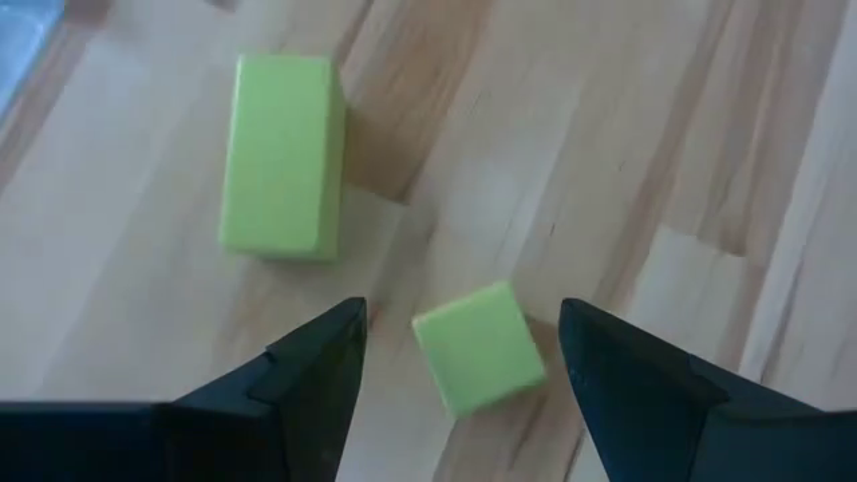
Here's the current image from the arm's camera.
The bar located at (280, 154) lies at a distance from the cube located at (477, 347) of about 8 centimetres.
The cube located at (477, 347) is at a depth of 12 centimetres.
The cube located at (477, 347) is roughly 3 centimetres across.
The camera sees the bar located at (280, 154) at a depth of 12 centimetres.
